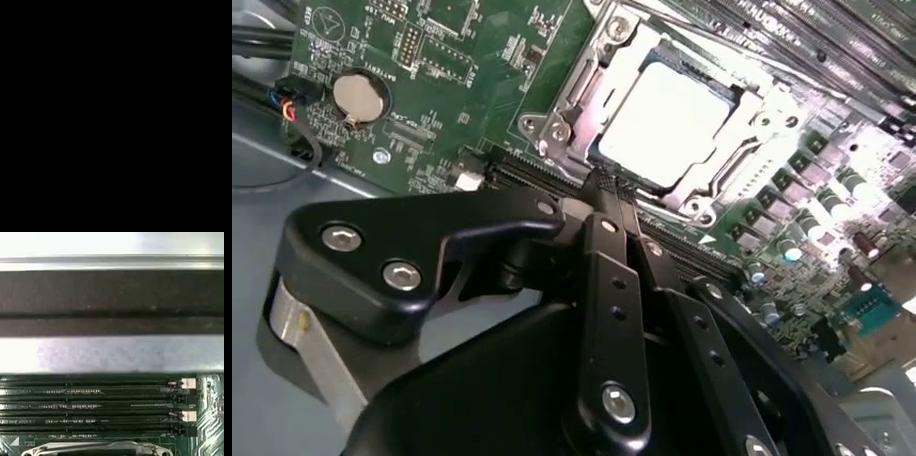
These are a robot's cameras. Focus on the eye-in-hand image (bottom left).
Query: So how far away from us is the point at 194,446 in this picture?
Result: Estimated at 195 mm.
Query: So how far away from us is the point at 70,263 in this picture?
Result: Estimated at 227 mm.
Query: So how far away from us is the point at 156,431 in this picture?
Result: Estimated at 194 mm.
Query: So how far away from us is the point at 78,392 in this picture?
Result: Estimated at 195 mm.
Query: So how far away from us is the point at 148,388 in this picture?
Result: Estimated at 196 mm.
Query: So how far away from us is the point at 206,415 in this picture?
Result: Estimated at 198 mm.
